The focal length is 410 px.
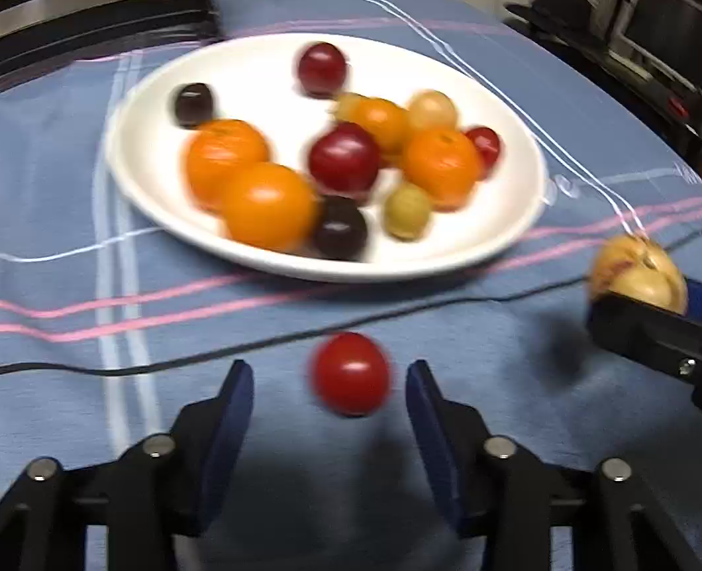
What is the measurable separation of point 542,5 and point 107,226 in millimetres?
1282

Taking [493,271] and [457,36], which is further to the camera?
[457,36]

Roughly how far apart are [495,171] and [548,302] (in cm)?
9.2

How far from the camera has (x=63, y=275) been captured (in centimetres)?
16.1

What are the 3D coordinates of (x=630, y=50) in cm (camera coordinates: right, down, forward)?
(104.0, -83.0, 103.8)

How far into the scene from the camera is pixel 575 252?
8.23 inches

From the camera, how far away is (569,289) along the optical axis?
19.4 centimetres

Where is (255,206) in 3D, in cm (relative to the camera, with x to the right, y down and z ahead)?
(-3.6, -2.9, 14.7)

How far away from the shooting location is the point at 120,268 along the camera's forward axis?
0.168m

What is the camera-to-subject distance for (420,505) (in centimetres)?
12.9

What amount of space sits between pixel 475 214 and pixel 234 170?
0.417ft

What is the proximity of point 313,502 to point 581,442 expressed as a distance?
114mm

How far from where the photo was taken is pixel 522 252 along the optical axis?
0.674ft

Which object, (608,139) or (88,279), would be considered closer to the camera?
(88,279)

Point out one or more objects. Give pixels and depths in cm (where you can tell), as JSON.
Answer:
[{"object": "monitor", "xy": [671, 22]}, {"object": "white plate", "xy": [499, 236], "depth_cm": 16.5}, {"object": "small red fruit", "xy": [351, 374], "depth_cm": 13.3}]

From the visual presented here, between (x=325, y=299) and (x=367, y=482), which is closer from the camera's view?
(x=367, y=482)

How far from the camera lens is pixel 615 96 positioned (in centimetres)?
82.7

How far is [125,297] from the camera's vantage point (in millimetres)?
159
